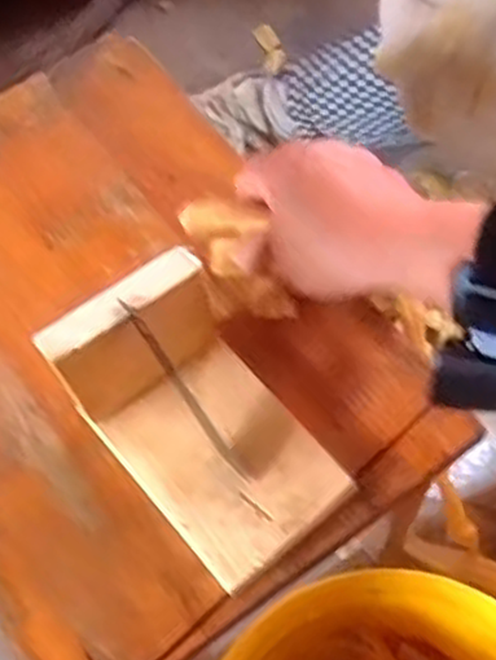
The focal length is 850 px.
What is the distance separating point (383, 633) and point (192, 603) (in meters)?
0.38

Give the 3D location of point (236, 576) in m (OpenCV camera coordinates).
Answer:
(-0.005, 0.109, 0.374)

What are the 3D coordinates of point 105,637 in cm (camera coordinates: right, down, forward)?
(-6.3, 13.7, 37.8)

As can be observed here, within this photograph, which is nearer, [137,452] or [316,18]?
[137,452]

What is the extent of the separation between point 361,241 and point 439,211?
0.04 m

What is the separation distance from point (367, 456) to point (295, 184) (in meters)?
0.13

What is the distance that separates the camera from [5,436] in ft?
1.41

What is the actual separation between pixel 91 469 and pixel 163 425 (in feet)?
0.15

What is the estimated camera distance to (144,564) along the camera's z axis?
393mm

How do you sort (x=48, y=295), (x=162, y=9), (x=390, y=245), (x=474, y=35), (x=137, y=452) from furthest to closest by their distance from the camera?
(x=162, y=9), (x=474, y=35), (x=48, y=295), (x=137, y=452), (x=390, y=245)

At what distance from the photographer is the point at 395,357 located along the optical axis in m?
0.43

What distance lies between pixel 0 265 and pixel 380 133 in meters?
0.52

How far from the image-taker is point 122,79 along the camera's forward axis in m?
0.54

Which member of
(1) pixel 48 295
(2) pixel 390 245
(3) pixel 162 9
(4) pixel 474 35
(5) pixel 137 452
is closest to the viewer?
(2) pixel 390 245

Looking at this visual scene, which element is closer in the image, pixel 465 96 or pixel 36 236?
pixel 36 236

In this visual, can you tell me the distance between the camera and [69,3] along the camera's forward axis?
116.8 cm

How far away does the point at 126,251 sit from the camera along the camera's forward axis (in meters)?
0.48

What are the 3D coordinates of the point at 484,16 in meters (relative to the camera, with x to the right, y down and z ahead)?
(0.189, -0.249, 0.682)

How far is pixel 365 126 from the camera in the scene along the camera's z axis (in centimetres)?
89.0

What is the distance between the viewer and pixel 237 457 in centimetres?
40.1

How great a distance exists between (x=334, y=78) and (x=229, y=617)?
0.66 meters

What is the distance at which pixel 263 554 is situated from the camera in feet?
1.24

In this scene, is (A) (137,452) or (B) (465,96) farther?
(B) (465,96)
